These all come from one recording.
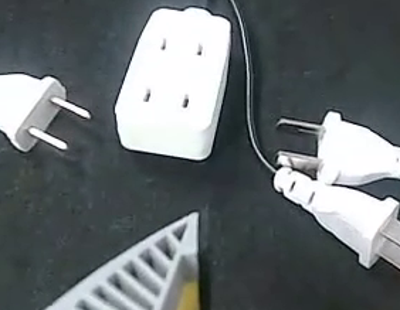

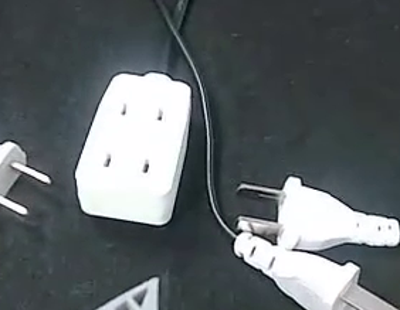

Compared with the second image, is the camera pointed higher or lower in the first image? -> lower
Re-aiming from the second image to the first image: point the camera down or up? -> down
